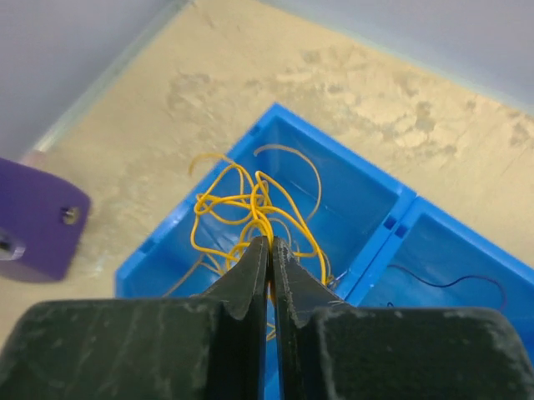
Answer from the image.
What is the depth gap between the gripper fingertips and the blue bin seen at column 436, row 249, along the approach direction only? 74 millimeters
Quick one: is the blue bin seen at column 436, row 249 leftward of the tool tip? no
